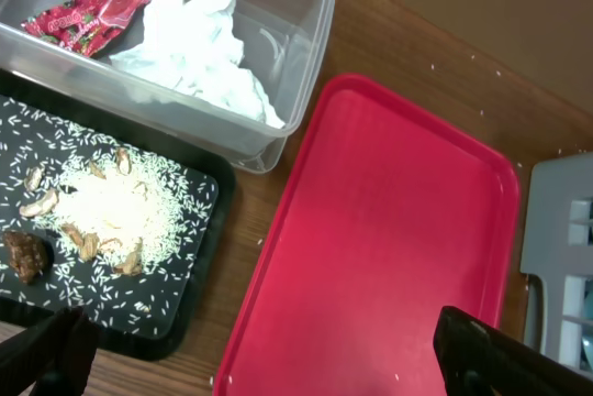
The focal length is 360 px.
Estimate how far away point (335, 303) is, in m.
0.380
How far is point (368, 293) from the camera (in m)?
0.393
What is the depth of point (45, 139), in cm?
33.0
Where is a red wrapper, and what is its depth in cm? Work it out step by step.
Position in the image: (80, 23)
Edge pixels: (23, 28), (125, 28)
Apparent size = 125 − 23 = 102 px
Actual size ≈ 9.6 cm
Distance from the camera = focal length × actual size ÷ apparent size = 360 × 9.6 ÷ 102 = 33.9 cm
